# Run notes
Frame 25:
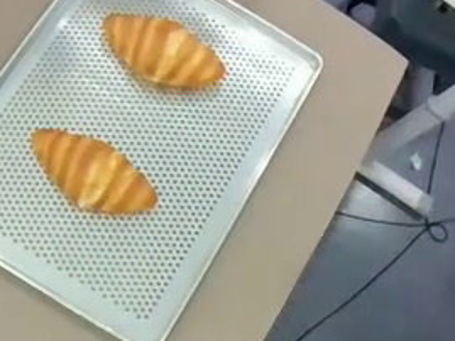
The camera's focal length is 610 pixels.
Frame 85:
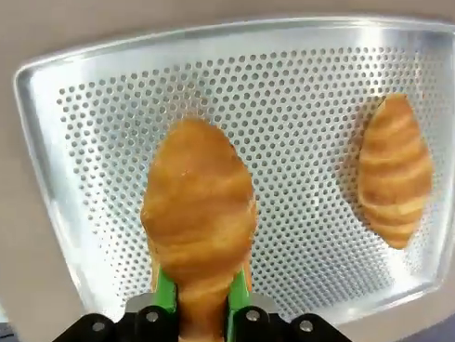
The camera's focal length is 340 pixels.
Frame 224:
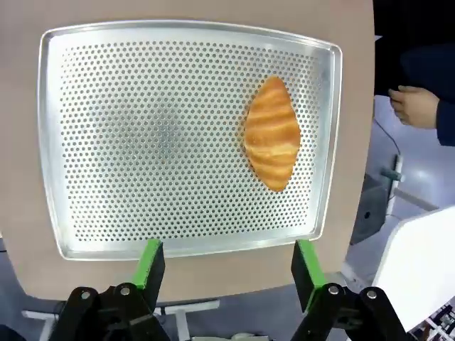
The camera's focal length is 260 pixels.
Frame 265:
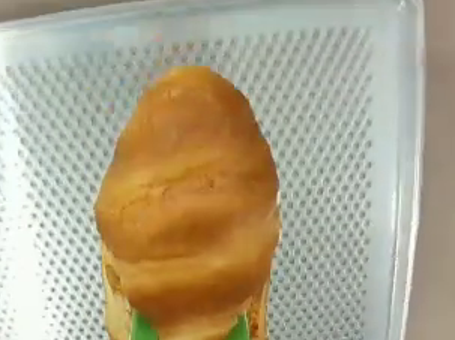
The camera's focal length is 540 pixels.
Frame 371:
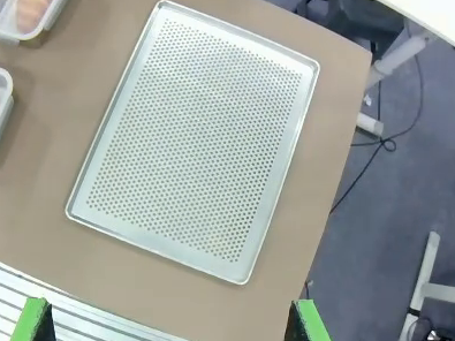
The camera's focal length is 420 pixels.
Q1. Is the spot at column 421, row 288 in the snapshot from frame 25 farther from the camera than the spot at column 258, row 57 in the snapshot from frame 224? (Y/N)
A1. Y

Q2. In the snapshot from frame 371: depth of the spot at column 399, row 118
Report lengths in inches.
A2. 70.6

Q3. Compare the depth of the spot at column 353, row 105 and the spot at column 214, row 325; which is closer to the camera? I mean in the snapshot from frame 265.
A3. spot at column 214, row 325

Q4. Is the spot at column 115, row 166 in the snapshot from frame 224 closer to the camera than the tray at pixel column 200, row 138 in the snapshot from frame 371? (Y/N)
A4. Y

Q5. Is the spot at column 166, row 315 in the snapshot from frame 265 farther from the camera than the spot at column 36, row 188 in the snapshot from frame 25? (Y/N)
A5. N

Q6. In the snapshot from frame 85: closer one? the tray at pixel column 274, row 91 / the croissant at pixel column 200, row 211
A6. croissant

